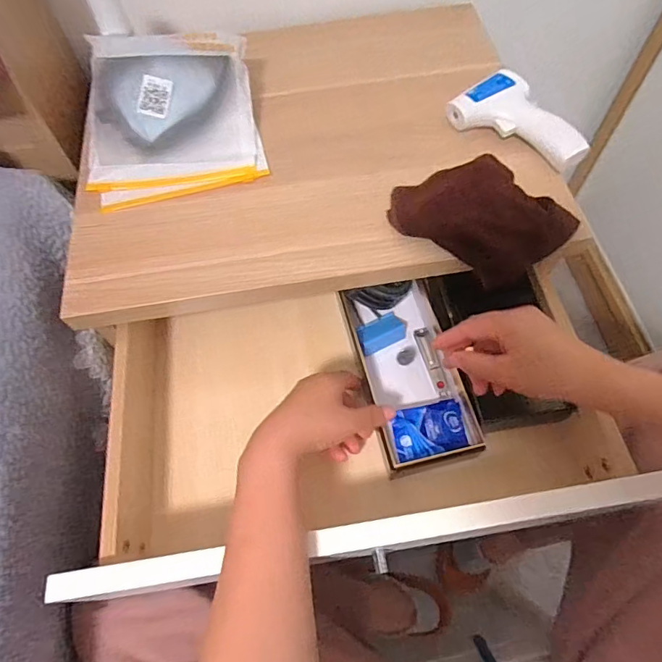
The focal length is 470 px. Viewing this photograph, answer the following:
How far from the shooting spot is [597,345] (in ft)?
3.311

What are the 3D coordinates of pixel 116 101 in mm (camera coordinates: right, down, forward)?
(-221, -236, 488)

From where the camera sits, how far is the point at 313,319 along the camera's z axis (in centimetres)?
54.8

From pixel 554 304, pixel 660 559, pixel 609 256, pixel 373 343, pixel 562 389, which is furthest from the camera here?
pixel 609 256

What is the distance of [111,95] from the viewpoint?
0.487 m

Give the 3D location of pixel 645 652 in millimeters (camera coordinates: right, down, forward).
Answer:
(250, 255, 377)

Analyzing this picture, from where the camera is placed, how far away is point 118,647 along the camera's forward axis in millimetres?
398

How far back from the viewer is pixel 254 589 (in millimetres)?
296

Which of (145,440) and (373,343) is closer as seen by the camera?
(145,440)

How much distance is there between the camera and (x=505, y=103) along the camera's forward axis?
1.613 ft

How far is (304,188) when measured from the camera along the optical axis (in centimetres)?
49.4

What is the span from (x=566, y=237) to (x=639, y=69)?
510 millimetres

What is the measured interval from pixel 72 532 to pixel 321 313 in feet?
1.062

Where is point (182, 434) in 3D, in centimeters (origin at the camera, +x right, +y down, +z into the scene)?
(-15.3, 10.8, 49.2)

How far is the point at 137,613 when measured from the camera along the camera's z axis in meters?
0.409

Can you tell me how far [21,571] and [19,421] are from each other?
4.60 inches

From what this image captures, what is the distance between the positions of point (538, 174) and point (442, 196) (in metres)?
0.117

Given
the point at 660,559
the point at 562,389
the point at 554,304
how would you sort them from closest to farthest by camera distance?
the point at 562,389
the point at 660,559
the point at 554,304

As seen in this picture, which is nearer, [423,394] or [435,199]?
[435,199]

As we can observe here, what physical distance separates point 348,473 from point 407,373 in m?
0.123

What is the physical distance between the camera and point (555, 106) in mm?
932

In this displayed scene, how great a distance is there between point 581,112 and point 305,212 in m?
0.710

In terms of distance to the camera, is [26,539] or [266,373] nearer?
[26,539]
